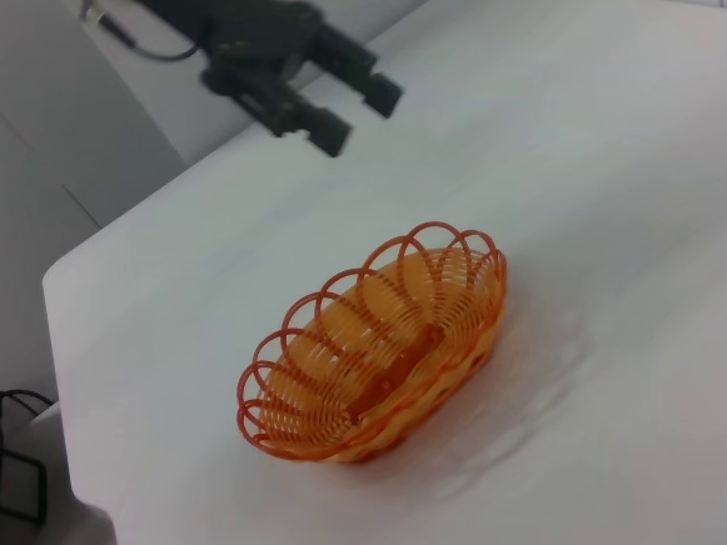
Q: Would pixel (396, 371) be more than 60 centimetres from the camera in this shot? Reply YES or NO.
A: NO
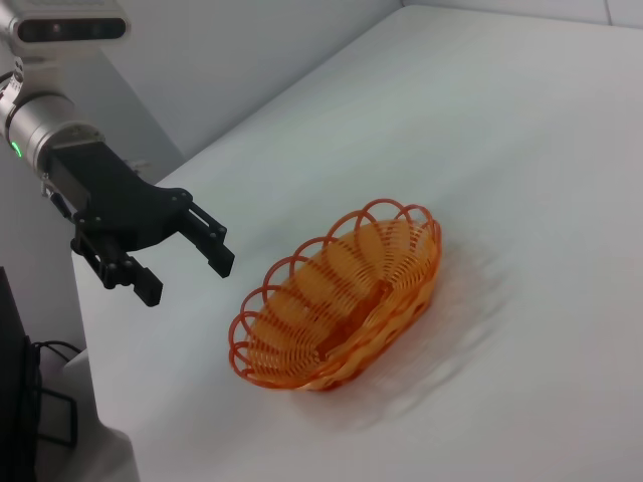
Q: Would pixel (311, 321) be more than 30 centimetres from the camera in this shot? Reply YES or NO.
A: YES
